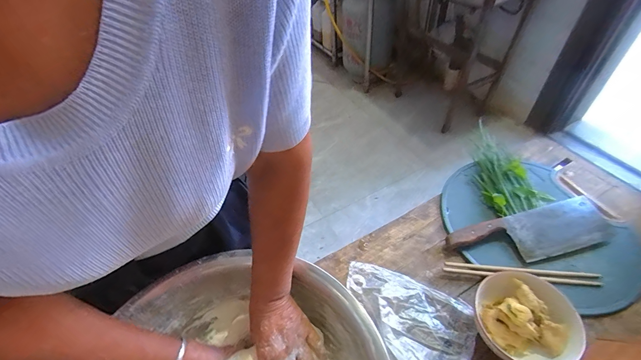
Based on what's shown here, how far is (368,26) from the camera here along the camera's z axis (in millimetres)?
1687

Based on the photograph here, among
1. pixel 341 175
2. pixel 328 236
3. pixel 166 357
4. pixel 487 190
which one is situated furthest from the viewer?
pixel 341 175

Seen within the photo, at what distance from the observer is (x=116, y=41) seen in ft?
0.536

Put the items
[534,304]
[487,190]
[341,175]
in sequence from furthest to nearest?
[341,175], [487,190], [534,304]

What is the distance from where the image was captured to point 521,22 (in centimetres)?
145.1

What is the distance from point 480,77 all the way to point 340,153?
32.30 inches

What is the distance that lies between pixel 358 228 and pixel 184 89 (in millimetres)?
1188

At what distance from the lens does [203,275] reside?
0.474 metres

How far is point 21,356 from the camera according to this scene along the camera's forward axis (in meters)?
0.284

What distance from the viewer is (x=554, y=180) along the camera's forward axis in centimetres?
70.2

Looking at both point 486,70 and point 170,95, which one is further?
point 486,70

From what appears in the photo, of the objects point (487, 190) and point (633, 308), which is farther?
point (487, 190)

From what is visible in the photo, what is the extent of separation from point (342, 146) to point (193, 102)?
1.494m

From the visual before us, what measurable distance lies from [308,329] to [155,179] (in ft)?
1.070

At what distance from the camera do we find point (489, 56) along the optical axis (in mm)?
1554

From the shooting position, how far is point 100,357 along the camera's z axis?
1.077 feet

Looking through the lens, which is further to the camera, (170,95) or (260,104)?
(260,104)

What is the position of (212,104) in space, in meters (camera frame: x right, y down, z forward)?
(-0.073, -0.051, 0.210)

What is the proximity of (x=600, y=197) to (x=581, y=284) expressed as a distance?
0.832ft

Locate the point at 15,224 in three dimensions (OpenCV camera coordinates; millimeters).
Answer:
(-177, 26, 182)

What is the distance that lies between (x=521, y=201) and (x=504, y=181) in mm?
56

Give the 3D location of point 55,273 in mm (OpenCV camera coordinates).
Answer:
(-179, 64, 212)

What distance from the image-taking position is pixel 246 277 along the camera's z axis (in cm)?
50.2
